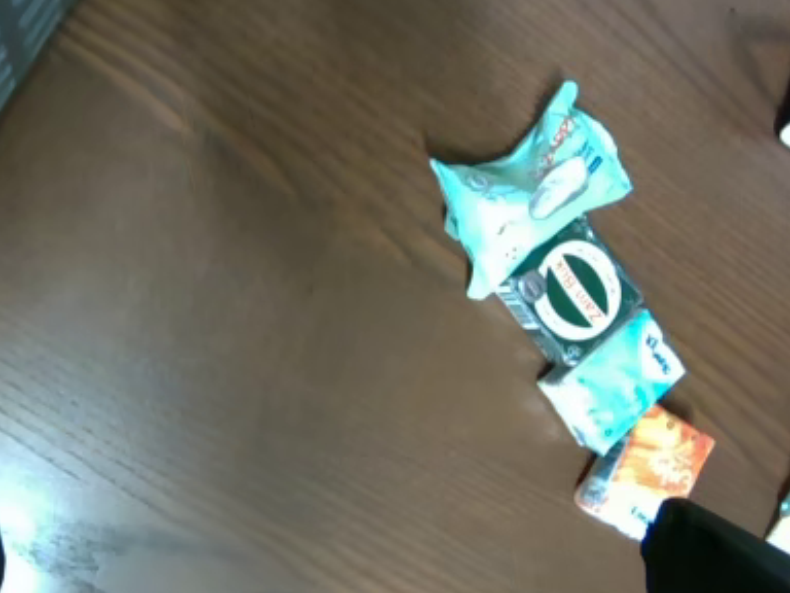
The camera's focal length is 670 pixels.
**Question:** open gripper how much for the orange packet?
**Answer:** Roughly 0.050 metres.

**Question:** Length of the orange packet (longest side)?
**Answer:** Estimated 0.072 metres.

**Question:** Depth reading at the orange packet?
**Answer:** Approximately 0.382 metres.

